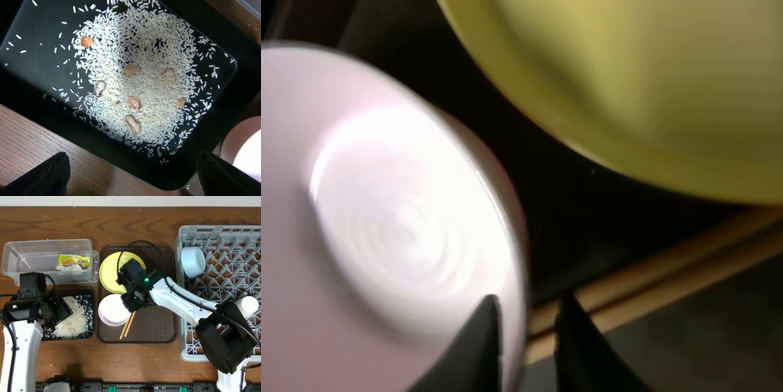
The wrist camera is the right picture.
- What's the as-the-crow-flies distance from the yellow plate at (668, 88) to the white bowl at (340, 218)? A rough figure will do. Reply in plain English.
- Just about 13 centimetres.
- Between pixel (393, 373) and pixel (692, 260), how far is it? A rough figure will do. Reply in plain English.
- The distance is about 11 centimetres.
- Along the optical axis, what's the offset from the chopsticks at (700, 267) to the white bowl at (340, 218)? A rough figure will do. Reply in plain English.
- Just about 3 centimetres.
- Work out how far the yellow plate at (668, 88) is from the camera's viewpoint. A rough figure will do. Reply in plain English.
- 10 centimetres.
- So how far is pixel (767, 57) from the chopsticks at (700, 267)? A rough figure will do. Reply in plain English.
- Around 6 centimetres, point to point.
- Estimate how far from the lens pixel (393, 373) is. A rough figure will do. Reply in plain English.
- Around 13 centimetres.
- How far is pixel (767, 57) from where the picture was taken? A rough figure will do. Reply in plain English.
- Somewhere near 10 centimetres.
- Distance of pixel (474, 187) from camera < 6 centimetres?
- no
